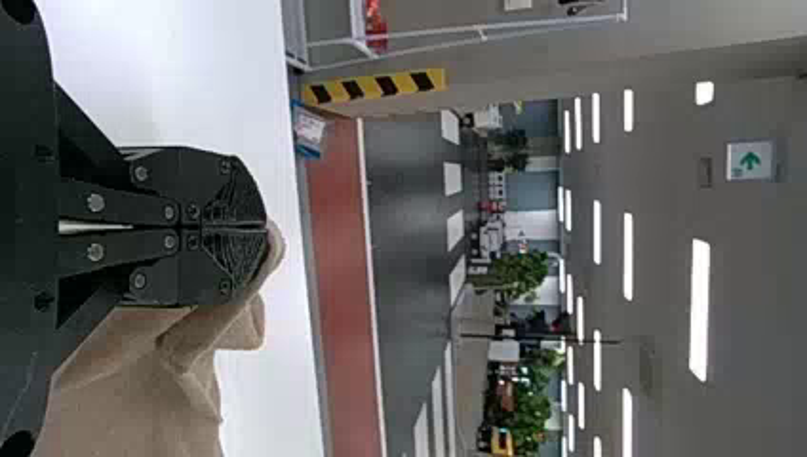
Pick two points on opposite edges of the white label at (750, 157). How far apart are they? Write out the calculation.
True size: about 22.0 cm
Opposite edges: (750, 143), (750, 179)
Size in pixels = 179 - 143 = 36 px
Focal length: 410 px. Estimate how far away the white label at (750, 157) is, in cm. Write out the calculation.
Depth = focal length * true size / size in pixels = 410 * 22.0 / 36 = 250.6 cm
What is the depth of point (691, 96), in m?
3.720
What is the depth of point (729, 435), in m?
3.180
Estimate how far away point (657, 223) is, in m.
4.717
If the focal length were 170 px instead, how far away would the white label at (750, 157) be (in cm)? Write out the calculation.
Depth = focal length * true size / size in pixels = 170 * 22.0 / 36 = 103.9 cm
